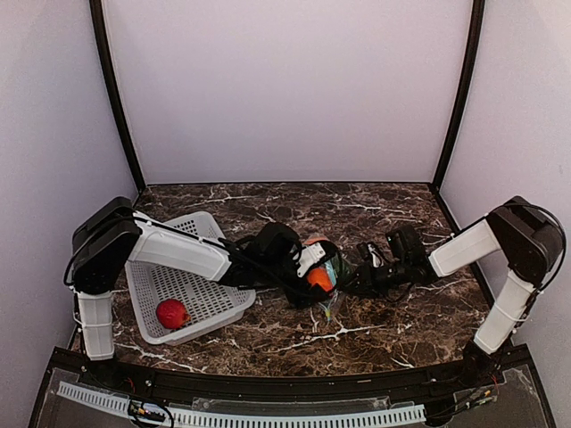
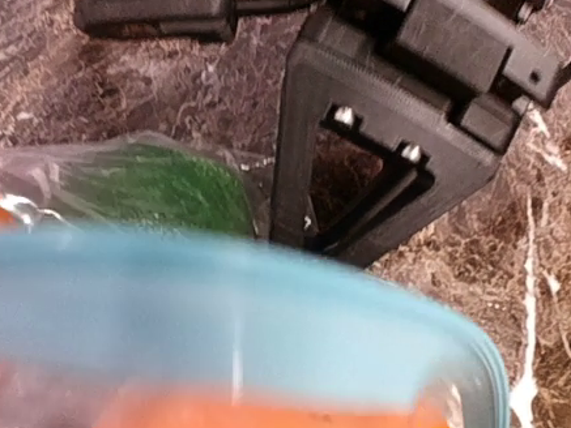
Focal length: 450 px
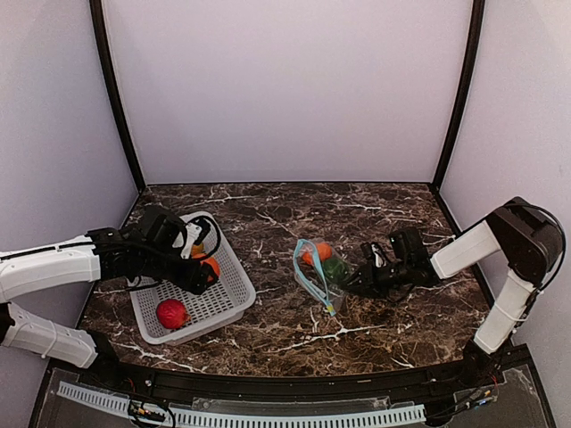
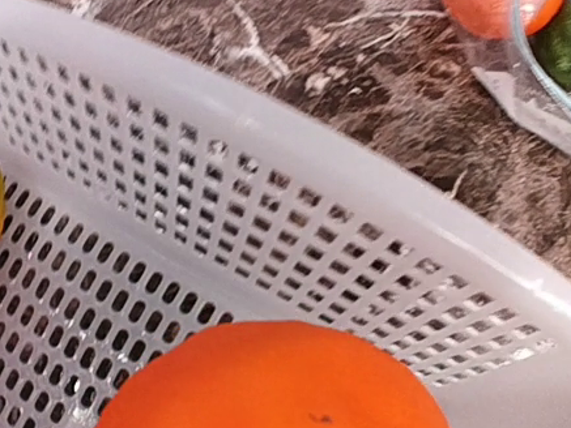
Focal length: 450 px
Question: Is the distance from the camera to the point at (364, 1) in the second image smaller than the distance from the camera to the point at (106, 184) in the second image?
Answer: Yep

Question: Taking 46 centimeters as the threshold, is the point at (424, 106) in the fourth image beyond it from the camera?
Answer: Nope

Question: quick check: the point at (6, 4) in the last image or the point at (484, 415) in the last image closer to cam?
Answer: The point at (6, 4) in the last image

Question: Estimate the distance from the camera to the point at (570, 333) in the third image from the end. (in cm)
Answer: 17.2 centimeters

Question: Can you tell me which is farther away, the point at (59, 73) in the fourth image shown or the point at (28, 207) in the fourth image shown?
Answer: The point at (28, 207) in the fourth image shown

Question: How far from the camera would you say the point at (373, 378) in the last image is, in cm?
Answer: 7.5 centimeters

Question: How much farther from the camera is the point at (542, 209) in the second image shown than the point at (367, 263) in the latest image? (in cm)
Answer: 6.0 centimeters

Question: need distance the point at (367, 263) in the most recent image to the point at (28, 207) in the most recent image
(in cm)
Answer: 17.2 centimeters

